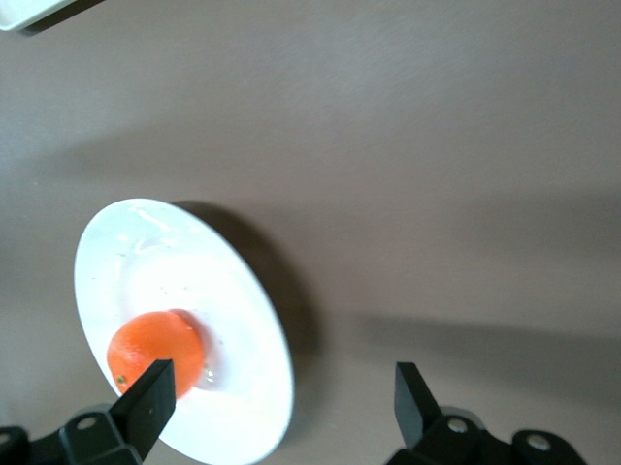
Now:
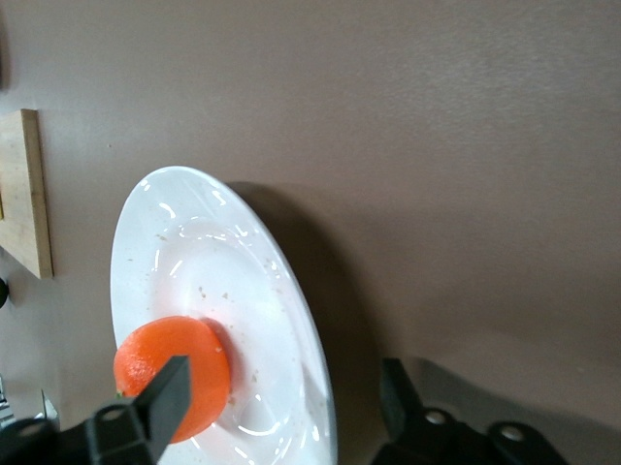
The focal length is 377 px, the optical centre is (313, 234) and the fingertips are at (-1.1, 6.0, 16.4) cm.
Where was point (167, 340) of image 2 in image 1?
[149, 329]
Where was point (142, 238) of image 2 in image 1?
[102, 259]
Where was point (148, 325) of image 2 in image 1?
[129, 323]
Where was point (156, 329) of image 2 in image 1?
[138, 324]
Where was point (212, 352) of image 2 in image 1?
[185, 331]
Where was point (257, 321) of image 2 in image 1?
[219, 301]
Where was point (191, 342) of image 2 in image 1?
[168, 327]
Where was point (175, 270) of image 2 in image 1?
[137, 278]
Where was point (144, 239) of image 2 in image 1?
[104, 259]
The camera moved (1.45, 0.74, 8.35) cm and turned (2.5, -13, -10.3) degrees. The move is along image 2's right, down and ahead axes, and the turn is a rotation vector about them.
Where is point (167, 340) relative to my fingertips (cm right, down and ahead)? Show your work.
Same point in image 1: (149, 329)
Lens distortion: small
With the camera's turn undone = (149, 329) rotated by (-2.5, 13, 10.3) degrees = (227, 317)
Disparity in x = 227 - 167 = 60 px
Pixels from centre = 227 - 313 = -86 px
Depth = (focal length * move right - pixels from centre * move ahead) / disparity = (377 * 1.45 - (-86) * 8.35) / 60 = (546.65 - (-718.1)) / 60 = 1264.75 / 60 = 21.1 cm
Right of the camera = (x - centre x) * depth / focal length = (167 - 313) * 21.1 / 377 = -8.2 cm
Down from the camera = (y - centre y) * depth / focal length = (340 - 234) * 21.1 / 377 = 5.9 cm
Offset = (right, down, depth) - fingertips = (-8.2, 5.9, 21.1) - (-1.1, 6.0, 16.4) = (-7.1, -0.1, 4.7) cm
Between the fingers? no
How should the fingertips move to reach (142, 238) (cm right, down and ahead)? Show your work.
Same point in image 1: (102, 259)
Lens distortion: small
With the camera's turn undone = (102, 259) rotated by (-2.5, 13, 10.3) degrees = (200, 245)
Disparity in x = 200 - 142 = 58 px
Pixels from centre = 200 - 313 = -113 px
Depth = (focal length * move right - pixels from centre * move ahead) / disparity = (377 * 1.45 - (-113) * 8.35) / 58 = (546.65 - (-943.55)) / 58 = 1490.2 / 58 = 25.7 cm
Right of the camera = (x - centre x) * depth / focal length = (142 - 313) * 25.7 / 377 = -11.7 cm
Down from the camera = (y - centre y) * depth / focal length = (238 - 234) * 25.7 / 377 = 0.3 cm
Offset = (right, down, depth) - fingertips = (-11.7, 0.3, 25.7) - (-1.1, 6.0, 16.4) = (-10.6, -5.7, 9.3) cm
Between the fingers? no
